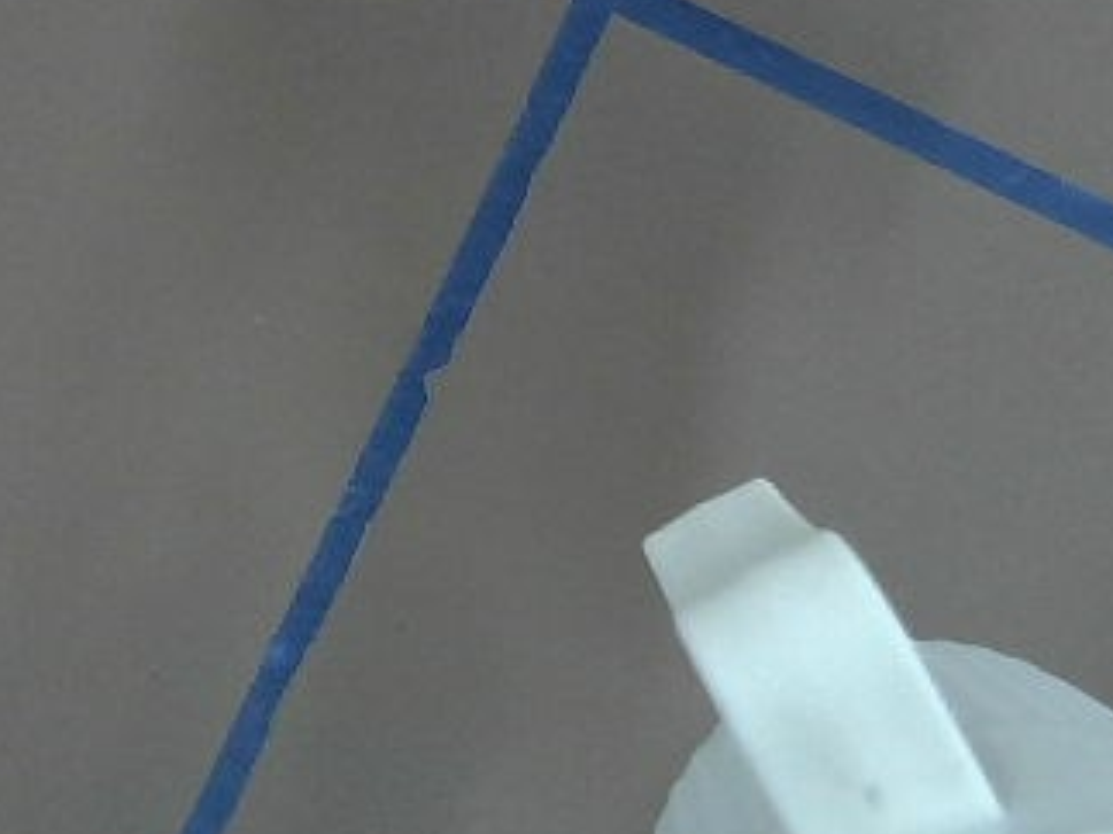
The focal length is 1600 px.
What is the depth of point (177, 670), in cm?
40.4
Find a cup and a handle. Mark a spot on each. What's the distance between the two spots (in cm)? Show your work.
Cup: at (887, 784), depth ≈ 14.9 cm
Handle: at (797, 642), depth ≈ 15.7 cm
Offset in the image plane ≈ 1.4 cm
Depth offset = 15.7 − 14.9 = 0.8 cm
Distance = √(offset in the image plane² + depth offset²) = √(1.4² + 0.8²) = 1.6 cm
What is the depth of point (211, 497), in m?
0.394
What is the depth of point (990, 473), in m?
0.400
